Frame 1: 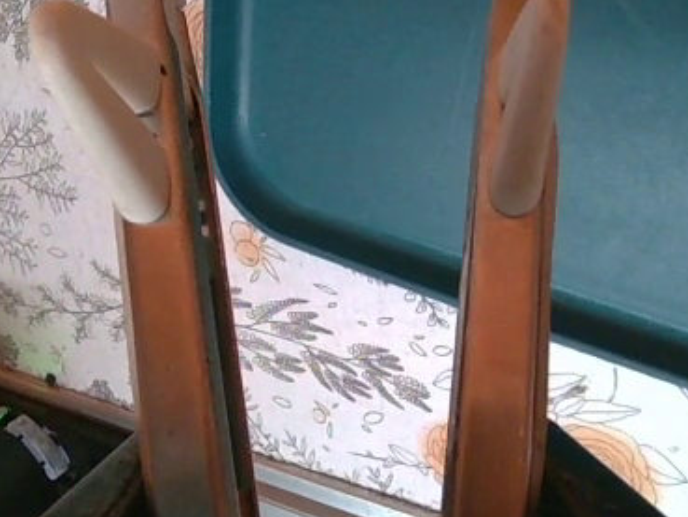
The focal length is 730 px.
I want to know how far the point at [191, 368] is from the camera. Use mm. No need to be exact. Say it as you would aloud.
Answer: seventy-six millimetres
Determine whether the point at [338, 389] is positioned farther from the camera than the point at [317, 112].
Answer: yes
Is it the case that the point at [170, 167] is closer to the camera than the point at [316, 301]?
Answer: yes
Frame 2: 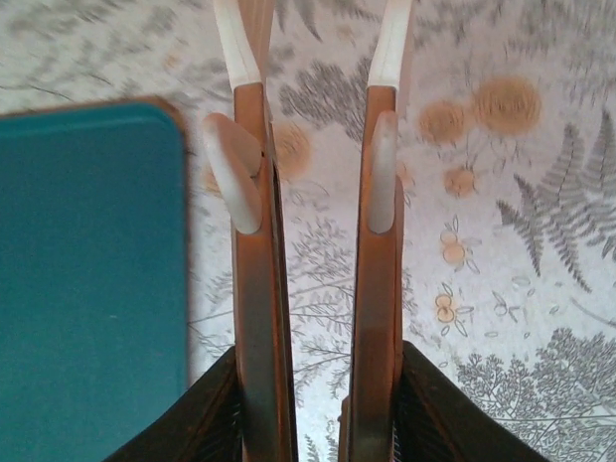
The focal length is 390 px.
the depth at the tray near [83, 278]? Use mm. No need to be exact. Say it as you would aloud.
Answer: two hundred fifty-nine millimetres
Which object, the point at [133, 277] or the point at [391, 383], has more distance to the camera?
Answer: the point at [133, 277]
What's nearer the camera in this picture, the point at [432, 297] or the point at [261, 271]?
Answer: the point at [261, 271]
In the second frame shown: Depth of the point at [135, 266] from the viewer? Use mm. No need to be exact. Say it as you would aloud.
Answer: two hundred fifty-five millimetres
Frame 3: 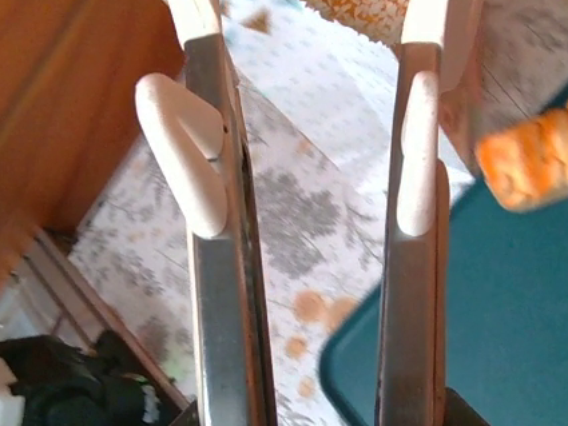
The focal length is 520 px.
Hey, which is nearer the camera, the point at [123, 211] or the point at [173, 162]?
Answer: the point at [173, 162]
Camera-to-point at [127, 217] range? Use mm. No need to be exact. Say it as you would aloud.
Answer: six hundred forty-two millimetres
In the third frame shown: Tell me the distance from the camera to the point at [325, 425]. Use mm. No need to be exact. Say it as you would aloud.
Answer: four hundred twenty-one millimetres
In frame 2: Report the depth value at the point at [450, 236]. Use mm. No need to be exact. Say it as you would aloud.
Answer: two hundred thirty-two millimetres
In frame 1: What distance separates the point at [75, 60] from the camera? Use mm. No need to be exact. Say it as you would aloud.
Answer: sixty-seven millimetres
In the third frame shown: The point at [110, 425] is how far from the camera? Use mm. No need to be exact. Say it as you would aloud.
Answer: four hundred fifty-seven millimetres
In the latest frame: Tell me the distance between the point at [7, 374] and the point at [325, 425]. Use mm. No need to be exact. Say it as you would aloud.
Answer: two hundred fifty-one millimetres
